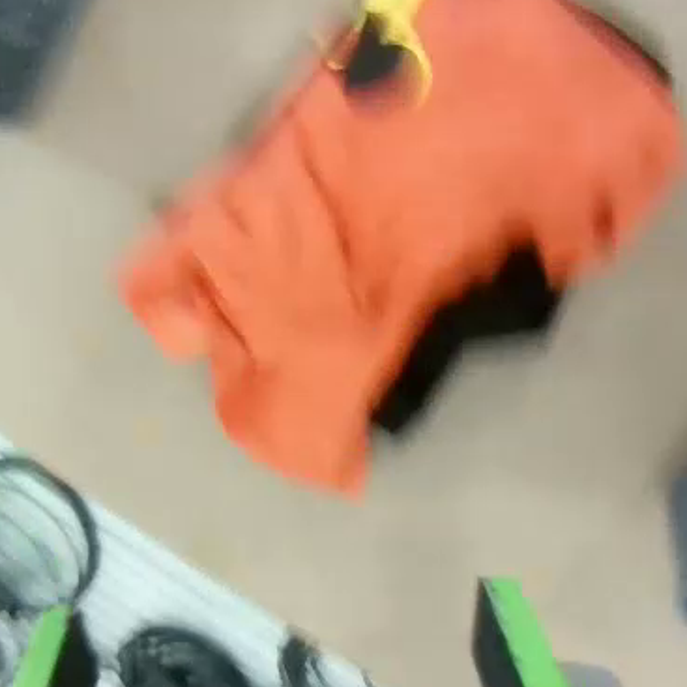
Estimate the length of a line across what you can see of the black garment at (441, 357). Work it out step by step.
Real size: about 13.3 cm
Opposite edges: (377, 407), (545, 278)
Apparent size = sqrt((545 - 377)^2 + (407 - 278)^2) = 212 px
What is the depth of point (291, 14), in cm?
38.6
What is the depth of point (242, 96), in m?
0.415
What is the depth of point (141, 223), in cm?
46.9
